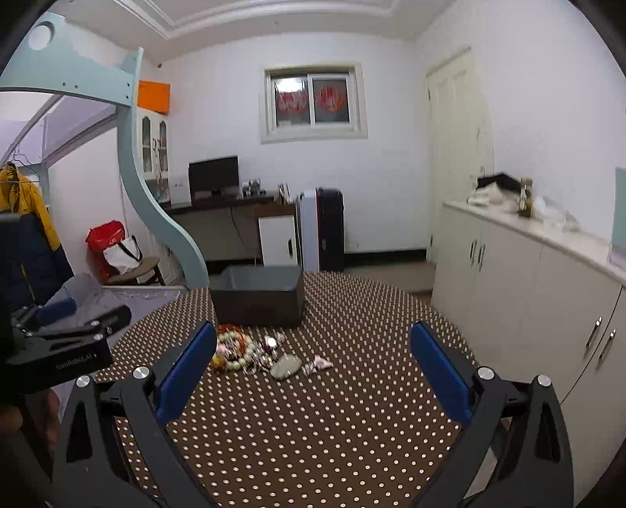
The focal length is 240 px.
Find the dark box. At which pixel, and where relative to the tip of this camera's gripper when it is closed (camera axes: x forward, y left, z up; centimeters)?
(258, 299), offset (22.5, 8.2, -2.8)

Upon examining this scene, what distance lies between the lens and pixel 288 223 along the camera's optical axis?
172.9cm

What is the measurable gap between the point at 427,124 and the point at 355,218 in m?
1.285

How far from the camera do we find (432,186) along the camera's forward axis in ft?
7.290

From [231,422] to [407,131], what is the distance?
2578 mm

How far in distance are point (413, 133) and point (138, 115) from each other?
2.631 metres

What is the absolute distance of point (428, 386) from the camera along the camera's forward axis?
0.228 meters

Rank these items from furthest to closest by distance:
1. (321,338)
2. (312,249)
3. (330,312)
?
(312,249)
(330,312)
(321,338)

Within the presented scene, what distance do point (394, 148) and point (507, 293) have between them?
1.851 m

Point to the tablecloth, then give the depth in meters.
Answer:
(313, 430), 0.194 meters

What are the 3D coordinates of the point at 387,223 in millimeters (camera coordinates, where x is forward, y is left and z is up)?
(2391, -763, 335)

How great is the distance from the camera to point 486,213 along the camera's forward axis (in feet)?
3.032

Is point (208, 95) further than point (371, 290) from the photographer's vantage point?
Yes

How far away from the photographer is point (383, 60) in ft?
5.978

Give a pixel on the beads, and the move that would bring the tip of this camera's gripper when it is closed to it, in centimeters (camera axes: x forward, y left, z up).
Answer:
(235, 352), offset (16.6, 10.4, -9.1)

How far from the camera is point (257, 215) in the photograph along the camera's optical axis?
1701mm

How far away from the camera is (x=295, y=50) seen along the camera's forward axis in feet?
5.870

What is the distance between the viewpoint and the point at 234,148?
210.8cm

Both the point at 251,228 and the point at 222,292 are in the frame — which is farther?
the point at 251,228

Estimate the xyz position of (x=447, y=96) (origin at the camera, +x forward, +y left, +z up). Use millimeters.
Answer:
(1554, -1195, 1416)
